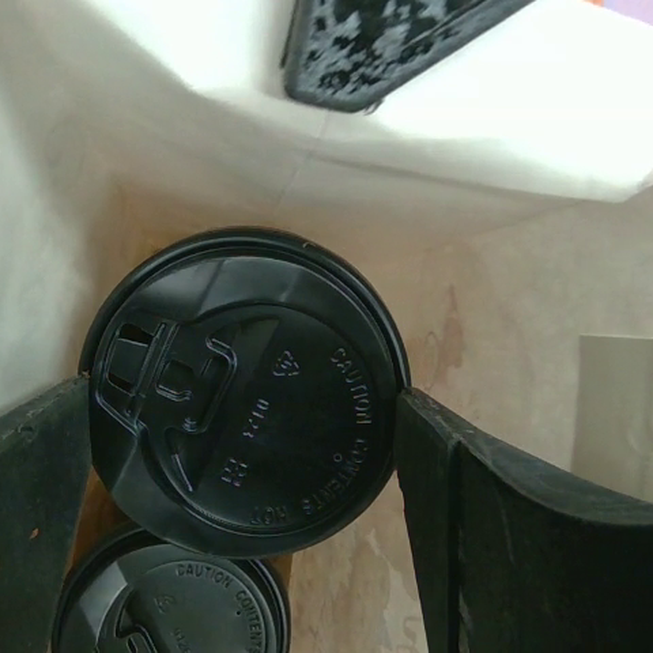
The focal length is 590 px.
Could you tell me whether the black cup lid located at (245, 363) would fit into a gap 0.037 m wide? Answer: no
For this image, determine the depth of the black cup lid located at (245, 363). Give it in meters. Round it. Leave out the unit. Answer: 0.14
